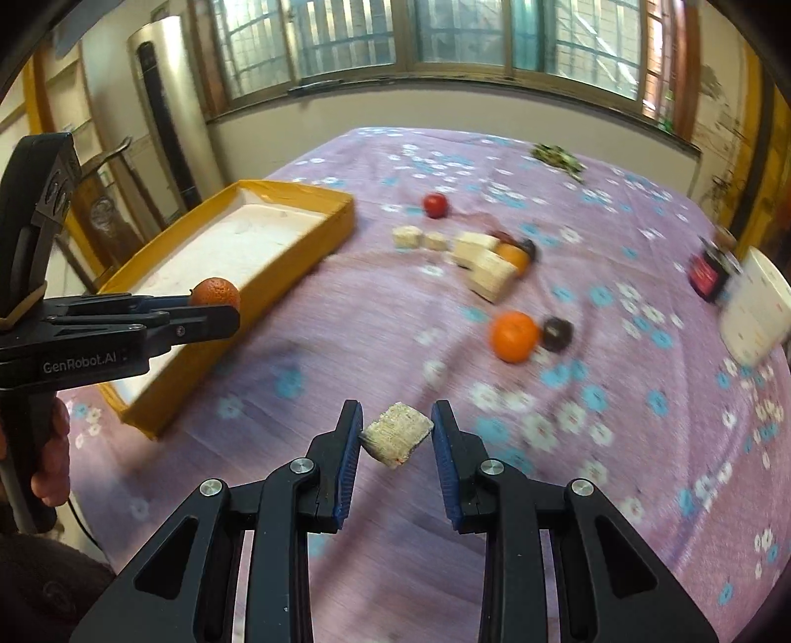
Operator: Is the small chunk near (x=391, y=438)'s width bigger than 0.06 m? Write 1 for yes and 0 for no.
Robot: 0
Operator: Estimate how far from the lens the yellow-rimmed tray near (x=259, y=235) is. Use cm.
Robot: 34.4 cm
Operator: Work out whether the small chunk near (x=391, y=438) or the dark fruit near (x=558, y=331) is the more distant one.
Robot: the dark fruit
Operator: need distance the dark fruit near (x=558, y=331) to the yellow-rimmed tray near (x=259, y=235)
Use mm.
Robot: 344 mm
